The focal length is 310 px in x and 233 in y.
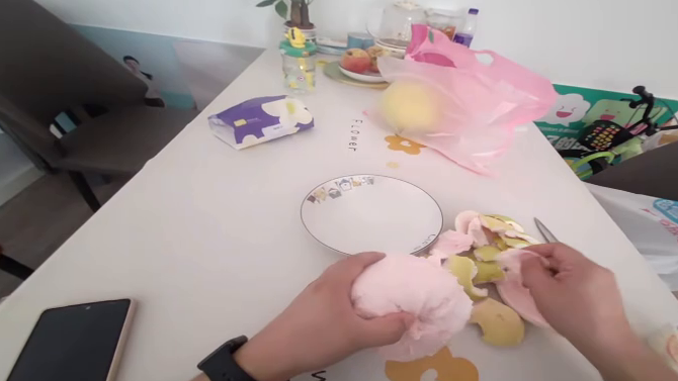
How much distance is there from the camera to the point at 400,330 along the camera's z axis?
0.799ft

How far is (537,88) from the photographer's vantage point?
0.473 meters

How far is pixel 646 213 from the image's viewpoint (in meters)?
0.646

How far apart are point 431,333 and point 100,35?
6.077ft

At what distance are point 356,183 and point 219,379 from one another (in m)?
0.376

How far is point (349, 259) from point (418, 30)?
0.721 metres

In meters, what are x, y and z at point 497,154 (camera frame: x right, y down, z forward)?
(0.303, -0.092, 0.564)

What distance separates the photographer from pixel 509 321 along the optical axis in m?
0.333

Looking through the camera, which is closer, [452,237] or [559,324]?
[559,324]

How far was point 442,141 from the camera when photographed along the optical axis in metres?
0.617

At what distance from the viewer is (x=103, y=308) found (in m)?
0.364

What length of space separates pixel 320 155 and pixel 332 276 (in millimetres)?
404

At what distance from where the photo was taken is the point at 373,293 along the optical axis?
27.5cm

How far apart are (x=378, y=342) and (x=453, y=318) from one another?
0.258 ft

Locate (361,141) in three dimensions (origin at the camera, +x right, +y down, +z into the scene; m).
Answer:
(0.054, -0.141, 0.691)

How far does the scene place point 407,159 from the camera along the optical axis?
0.651 metres

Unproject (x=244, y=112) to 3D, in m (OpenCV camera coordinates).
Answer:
(-0.172, -0.193, 0.637)

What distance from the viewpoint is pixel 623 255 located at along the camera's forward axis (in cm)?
42.9

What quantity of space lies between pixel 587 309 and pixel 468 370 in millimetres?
169
